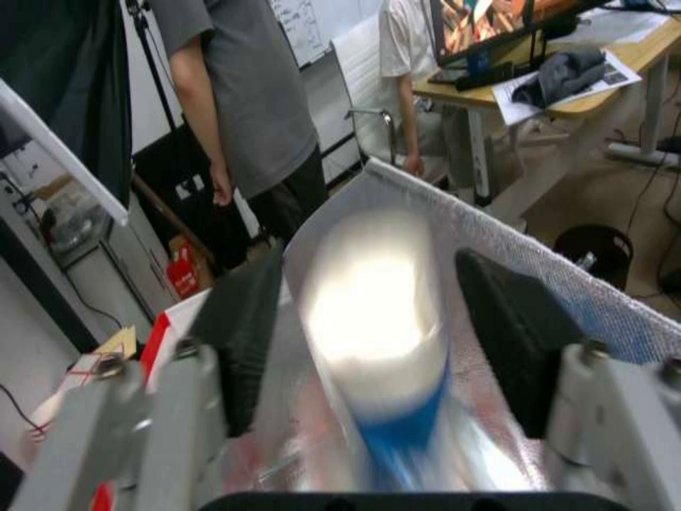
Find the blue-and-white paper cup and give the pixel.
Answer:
(380, 326)

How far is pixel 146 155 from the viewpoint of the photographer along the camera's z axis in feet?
7.180

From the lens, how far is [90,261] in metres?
1.399

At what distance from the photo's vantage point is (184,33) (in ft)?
2.701

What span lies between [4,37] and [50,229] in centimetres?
80.0

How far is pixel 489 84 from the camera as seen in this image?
105.4 centimetres

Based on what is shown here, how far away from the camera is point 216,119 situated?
96.4cm

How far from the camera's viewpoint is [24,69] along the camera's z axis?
0.786 meters

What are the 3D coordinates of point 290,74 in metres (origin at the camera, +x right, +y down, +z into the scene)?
(-0.158, -0.409, 1.029)

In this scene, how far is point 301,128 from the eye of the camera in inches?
42.28

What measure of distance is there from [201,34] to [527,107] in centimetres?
87.7

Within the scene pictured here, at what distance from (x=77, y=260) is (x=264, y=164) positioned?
2.994ft

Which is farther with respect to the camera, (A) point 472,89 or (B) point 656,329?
(A) point 472,89

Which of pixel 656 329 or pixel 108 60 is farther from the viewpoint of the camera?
pixel 108 60

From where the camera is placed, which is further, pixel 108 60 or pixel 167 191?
pixel 167 191

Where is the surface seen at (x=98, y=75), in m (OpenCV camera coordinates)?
(-0.676, -0.374, 0.939)

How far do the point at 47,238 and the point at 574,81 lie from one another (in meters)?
1.881

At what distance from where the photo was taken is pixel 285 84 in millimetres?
1013
